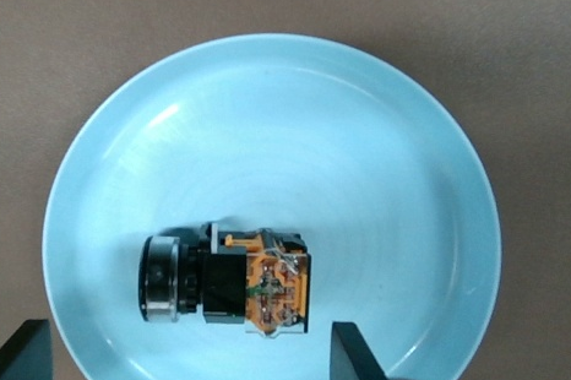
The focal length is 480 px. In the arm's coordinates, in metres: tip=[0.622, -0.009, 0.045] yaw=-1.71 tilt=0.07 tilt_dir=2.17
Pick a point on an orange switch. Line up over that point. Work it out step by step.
Orange switch: at (229, 282)
Where the gripper would land: (197, 319)
Gap right in the picture ≈ 0.013 m
Gap up in the picture ≈ 0.017 m
Picture right, in the arm's axes = (cos(yaw), sin(yaw)) = (cos(-1.71), sin(-1.71)) = (-0.139, -0.990)
Picture up, in the arm's axes = (-sin(yaw), cos(yaw)) = (0.990, -0.139)
Move = gap right × picture right + gap up × picture up = 0.013 × (-0.139, -0.990) + 0.017 × (0.990, -0.139) = (0.015, -0.015) m
Goal = tip + move = (0.622, -0.009) + (0.015, -0.015) = (0.637, -0.024) m
Length of the move = √(0.015² + (-0.015)²) = 0.021 m
Lined up before moving (within 0.02 m)? 0.021 ≥ 0.02, so no
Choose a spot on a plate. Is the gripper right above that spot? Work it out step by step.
Plate: at (315, 140)
Where the gripper would land: (197, 319)
Gap right in the picture ≈ 0.048 m
Gap up in the picture ≈ 0.068 m
Picture right, in the arm's axes = (cos(yaw), sin(yaw)) = (cos(-1.71), sin(-1.71)) = (-0.139, -0.990)
Picture up, in the arm's axes = (-sin(yaw), cos(yaw)) = (0.990, -0.139)
Move = gap right × picture right + gap up × picture up = 0.048 × (-0.139, -0.990) + 0.068 × (0.990, -0.139) = (0.061, -0.057) m
Goal = tip + move = (0.622, -0.009) + (0.061, -0.057) = (0.683, -0.066) m
Length of the move = √(0.061² + (-0.057)²) = 0.083 m
Lined up (within 0.02 m)? 0.083 ≥ 0.02, so no
